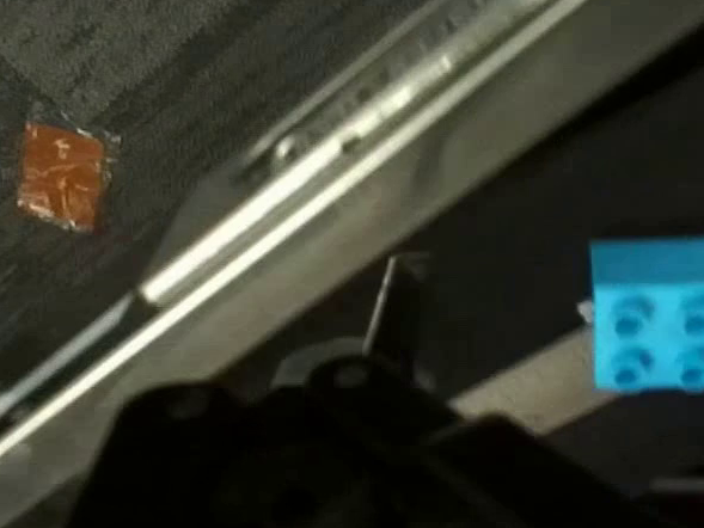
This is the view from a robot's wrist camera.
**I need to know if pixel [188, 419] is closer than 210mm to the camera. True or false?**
true

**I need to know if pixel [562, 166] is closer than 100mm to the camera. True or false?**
false

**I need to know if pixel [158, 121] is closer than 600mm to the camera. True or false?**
false

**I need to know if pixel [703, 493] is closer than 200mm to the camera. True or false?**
true

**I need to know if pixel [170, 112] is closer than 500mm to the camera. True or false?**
false

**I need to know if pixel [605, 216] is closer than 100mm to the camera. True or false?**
false

